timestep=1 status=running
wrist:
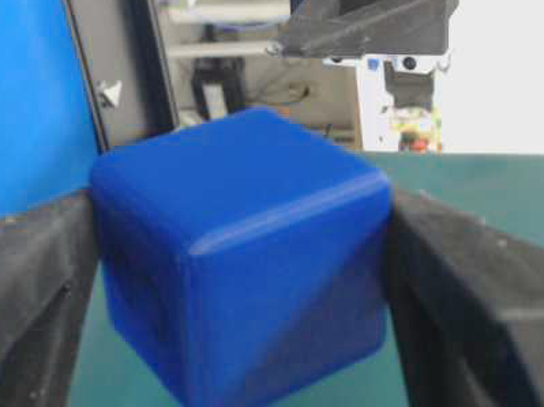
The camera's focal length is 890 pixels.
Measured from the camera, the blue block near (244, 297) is 13 centimeters away.
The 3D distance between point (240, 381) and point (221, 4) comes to 219 centimeters.
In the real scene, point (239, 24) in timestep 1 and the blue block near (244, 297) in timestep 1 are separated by 220 centimeters, point to point.
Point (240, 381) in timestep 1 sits 14 centimeters from the camera.
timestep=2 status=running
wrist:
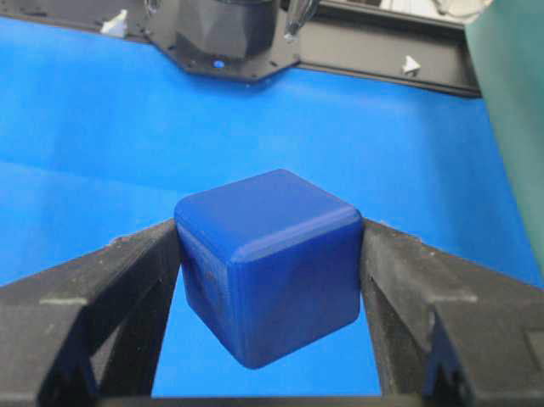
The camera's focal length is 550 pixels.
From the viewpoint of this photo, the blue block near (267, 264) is 13 centimeters away.
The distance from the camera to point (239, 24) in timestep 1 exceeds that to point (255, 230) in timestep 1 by 215 centimeters.
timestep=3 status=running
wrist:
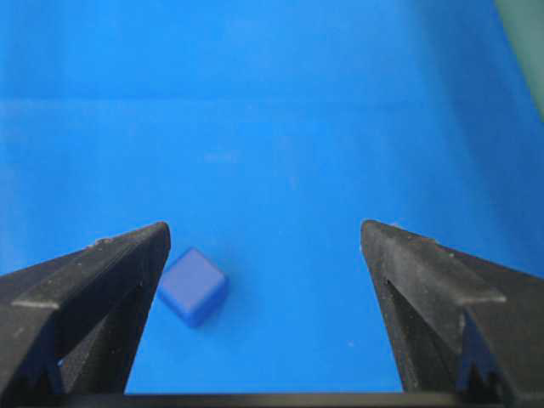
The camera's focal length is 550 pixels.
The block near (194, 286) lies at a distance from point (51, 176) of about 18 centimeters.
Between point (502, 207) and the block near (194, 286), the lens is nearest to the block near (194, 286).
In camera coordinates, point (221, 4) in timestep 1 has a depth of 226 centimeters.
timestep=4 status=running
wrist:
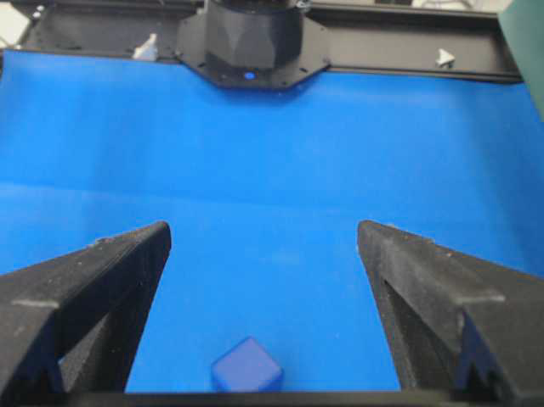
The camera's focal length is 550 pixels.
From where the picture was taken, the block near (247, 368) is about 39 centimeters away.
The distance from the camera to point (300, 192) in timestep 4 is 57 centimeters.
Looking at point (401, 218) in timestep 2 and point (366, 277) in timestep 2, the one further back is point (401, 218) in timestep 2.
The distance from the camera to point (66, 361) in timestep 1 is 14 centimeters.
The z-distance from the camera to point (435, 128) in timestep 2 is 69 centimeters.
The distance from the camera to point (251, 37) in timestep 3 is 56 centimeters.
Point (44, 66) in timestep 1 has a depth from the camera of 68 centimeters.
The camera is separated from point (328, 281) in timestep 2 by 14 centimeters.
